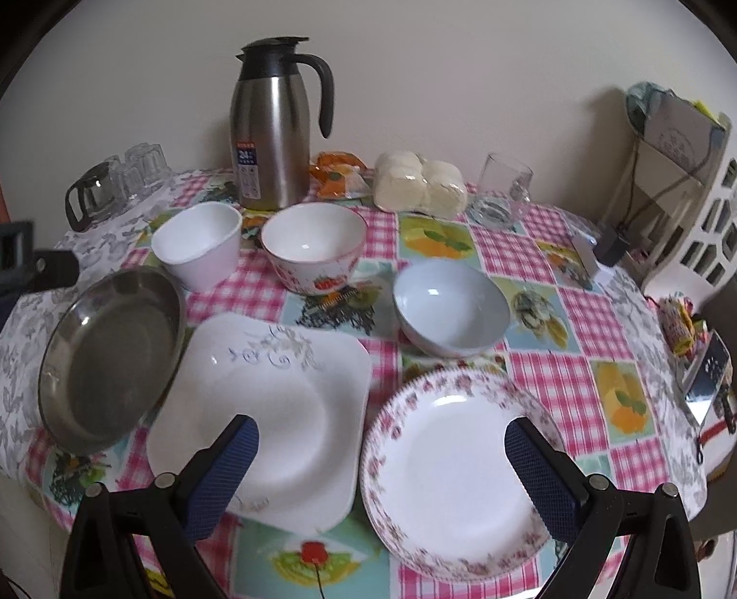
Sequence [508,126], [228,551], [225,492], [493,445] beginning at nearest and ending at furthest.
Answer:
[225,492] → [228,551] → [493,445] → [508,126]

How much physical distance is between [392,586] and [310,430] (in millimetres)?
143

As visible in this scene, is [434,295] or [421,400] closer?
[421,400]

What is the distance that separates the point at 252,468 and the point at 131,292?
0.907 ft

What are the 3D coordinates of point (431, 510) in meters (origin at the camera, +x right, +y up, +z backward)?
(0.047, -0.158, -0.180)

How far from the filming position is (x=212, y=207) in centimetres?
33.5

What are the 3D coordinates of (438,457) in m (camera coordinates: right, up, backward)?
(0.056, -0.126, -0.210)

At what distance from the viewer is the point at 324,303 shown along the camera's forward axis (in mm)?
318

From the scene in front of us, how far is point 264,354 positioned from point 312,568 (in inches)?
7.39

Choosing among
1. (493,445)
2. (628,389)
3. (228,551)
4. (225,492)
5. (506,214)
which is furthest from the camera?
(506,214)

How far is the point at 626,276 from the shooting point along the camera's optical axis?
0.454 m

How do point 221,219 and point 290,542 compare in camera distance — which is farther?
point 221,219

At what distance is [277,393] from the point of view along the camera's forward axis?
0.237 meters

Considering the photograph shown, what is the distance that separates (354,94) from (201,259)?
435mm

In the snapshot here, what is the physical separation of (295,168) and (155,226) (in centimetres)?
25.7

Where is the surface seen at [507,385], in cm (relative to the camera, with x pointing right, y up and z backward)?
(12.5, -7.5, -23.9)

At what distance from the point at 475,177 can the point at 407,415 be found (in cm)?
55.8

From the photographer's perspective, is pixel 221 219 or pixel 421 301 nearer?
pixel 421 301

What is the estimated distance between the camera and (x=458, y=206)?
0.438m

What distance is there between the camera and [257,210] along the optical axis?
440 mm

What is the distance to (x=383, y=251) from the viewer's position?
38.6cm

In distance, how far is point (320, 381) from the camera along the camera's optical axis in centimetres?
24.5

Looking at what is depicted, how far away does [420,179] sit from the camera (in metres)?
0.412
